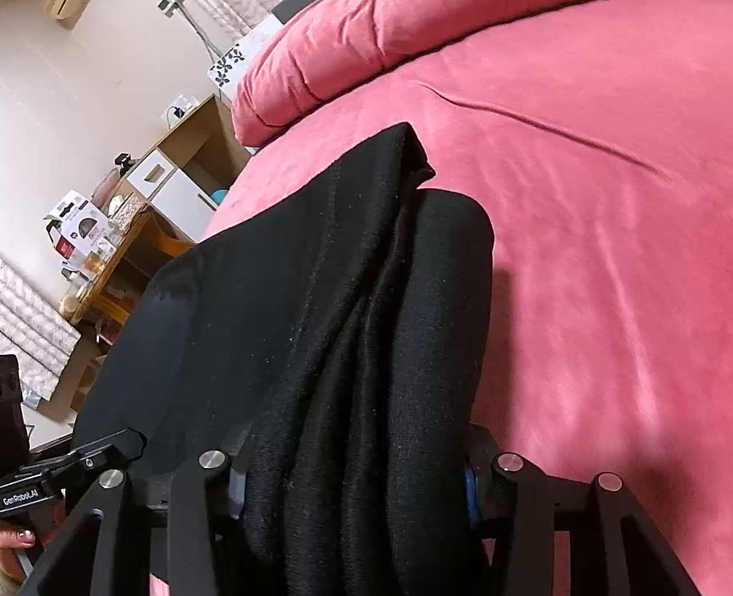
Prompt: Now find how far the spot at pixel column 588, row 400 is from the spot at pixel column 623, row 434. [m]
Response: 0.021 meters

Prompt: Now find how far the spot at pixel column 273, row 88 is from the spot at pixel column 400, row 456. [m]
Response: 0.745 meters

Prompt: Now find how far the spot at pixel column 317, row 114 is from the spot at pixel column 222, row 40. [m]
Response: 1.646 meters

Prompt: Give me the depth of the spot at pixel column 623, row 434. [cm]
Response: 10.0 centimeters

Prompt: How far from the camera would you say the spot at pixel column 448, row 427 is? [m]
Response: 0.078 meters

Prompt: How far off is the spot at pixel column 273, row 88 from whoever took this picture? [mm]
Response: 617 millimeters

